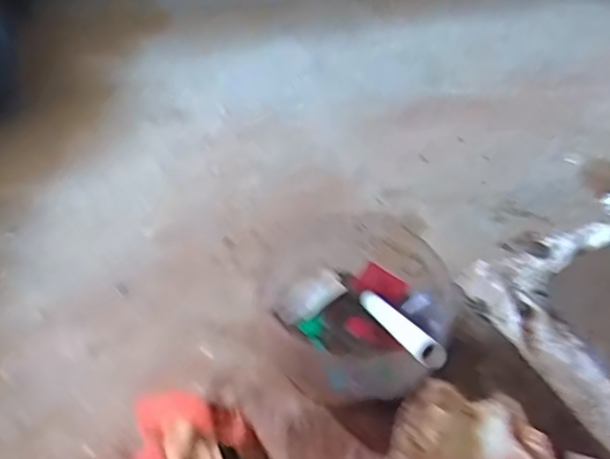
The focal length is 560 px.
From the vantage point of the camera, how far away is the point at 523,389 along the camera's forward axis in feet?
2.350

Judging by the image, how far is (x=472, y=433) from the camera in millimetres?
619

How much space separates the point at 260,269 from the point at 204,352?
0.171 m

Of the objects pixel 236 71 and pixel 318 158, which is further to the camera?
pixel 236 71

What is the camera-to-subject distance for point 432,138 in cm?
112.2

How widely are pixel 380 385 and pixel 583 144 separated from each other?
0.819 metres

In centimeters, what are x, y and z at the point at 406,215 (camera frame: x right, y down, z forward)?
(17.7, -2.4, 96.9)

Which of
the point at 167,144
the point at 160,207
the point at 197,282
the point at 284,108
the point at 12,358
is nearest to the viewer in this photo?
the point at 12,358

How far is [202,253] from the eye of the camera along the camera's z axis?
90.0 centimetres

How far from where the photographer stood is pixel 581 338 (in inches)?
30.15

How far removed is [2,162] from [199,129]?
38.2cm

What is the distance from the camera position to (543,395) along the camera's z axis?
0.708 meters

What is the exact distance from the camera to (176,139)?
1.077 metres

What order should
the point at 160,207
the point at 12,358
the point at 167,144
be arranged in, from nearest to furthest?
the point at 12,358 → the point at 160,207 → the point at 167,144

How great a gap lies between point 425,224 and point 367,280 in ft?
0.623

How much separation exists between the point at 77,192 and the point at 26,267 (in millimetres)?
170

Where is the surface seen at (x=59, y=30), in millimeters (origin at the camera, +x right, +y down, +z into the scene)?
(-642, -520, 1456)

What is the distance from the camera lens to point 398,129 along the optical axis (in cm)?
114.0

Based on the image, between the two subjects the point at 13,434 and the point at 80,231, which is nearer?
the point at 13,434

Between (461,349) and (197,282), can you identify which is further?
(197,282)

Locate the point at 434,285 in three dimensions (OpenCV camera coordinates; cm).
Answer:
(17.7, 7.7, 76.4)

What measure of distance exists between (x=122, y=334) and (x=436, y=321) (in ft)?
1.399

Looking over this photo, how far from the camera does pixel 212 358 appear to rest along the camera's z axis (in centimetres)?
74.3
